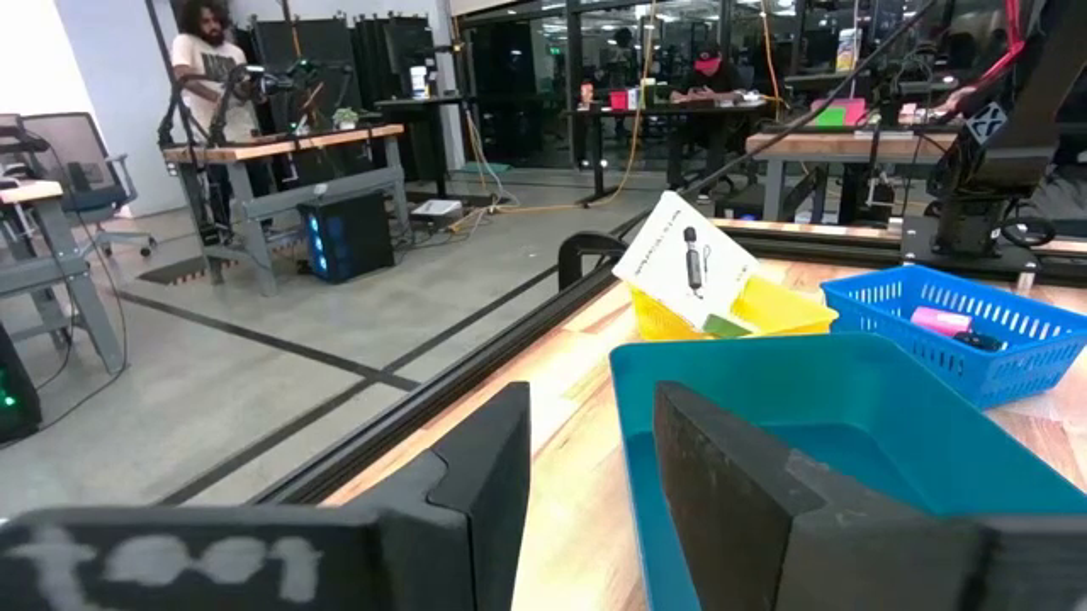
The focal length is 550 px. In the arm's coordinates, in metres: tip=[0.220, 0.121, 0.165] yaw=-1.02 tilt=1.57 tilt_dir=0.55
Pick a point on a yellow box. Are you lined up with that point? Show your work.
Yellow box: at (783, 313)
Where the gripper would land if it went straight down: below the image
Gap right in the image ≈ 0.185 m
Gap up in the image ≈ 0.353 m
Image right, in the arm's axes = (cos(yaw), sin(yaw)) = (cos(-1.02), sin(-1.02)) = (0.523, -0.852)
Image up, in the arm's axes = (-sin(yaw), cos(yaw)) = (0.852, 0.523)
Move = gap right × image right + gap up × image up = 0.185 × (0.523, -0.852) + 0.353 × (0.852, 0.523) = (0.398, 0.027) m
Goal = tip + move = (0.220, 0.121) + (0.398, 0.027) = (0.618, 0.148) m
Length of the move = √(0.398² + 0.027²) = 0.399 m
Lined up (within 0.02 m)? 0.399 ≥ 0.02, so no
